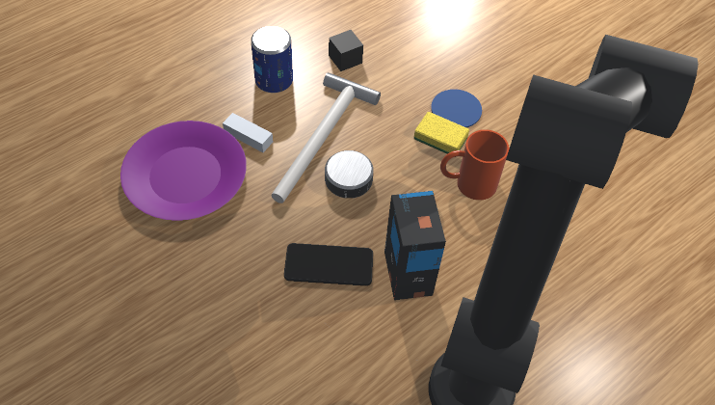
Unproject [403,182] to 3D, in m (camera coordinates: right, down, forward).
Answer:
(0.081, -0.035, 1.380)

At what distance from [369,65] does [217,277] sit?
0.545 m

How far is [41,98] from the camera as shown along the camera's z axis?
1462 millimetres

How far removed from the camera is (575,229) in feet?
4.382

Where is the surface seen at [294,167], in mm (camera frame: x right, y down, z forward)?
(-110, -61, 1359)

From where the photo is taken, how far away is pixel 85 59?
1525 millimetres

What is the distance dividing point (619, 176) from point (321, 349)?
24.60 inches

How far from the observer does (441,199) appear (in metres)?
1.363

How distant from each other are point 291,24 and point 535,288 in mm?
895

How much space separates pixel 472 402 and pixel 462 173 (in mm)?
410

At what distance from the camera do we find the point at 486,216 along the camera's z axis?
4.413ft

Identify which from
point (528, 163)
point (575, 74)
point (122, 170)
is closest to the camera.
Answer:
point (528, 163)

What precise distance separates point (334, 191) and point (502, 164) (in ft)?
0.942

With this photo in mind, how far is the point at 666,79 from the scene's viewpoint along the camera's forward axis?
0.856 meters

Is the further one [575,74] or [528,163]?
[575,74]

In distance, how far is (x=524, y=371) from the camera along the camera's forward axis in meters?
0.972

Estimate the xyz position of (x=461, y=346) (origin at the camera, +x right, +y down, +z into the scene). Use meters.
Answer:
(0.130, 0.181, 0.985)

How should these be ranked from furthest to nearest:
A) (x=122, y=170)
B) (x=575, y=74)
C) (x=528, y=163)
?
(x=575, y=74)
(x=122, y=170)
(x=528, y=163)

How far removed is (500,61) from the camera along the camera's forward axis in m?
1.559

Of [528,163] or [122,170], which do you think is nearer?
[528,163]

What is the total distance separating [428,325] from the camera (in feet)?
4.015

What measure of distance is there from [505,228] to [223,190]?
60.8cm
